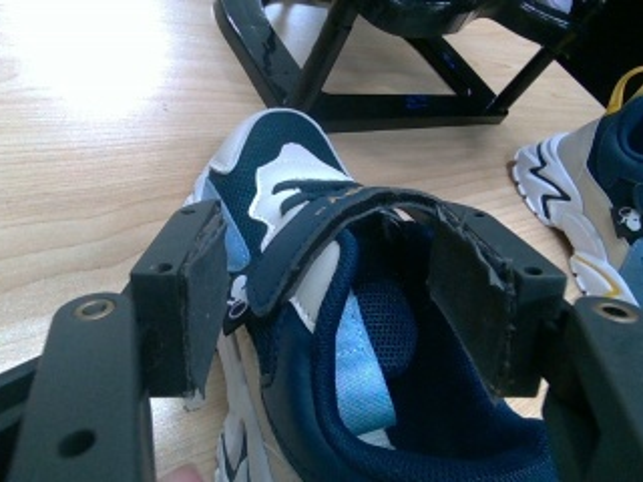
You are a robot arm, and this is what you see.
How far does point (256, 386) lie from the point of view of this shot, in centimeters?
13.8 cm
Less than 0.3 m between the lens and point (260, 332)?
yes
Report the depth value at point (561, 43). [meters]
0.341 m
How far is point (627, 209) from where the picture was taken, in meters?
0.311 m
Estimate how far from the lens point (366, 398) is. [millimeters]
138 mm
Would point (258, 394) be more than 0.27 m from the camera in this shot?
no
